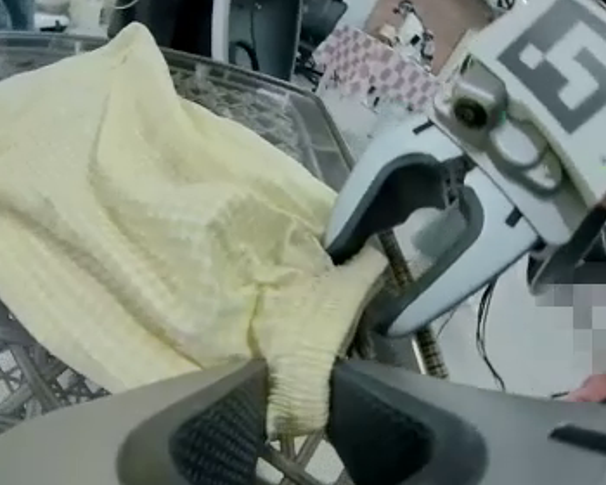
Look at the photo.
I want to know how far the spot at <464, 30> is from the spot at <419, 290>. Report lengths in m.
5.51 metres

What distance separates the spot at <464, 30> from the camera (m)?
3.31 metres

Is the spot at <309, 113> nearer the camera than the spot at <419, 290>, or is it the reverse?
the spot at <419, 290>

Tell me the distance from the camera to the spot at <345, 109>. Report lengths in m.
1.58 metres

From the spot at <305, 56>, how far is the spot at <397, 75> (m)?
1.49 metres

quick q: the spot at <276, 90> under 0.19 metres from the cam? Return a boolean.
false

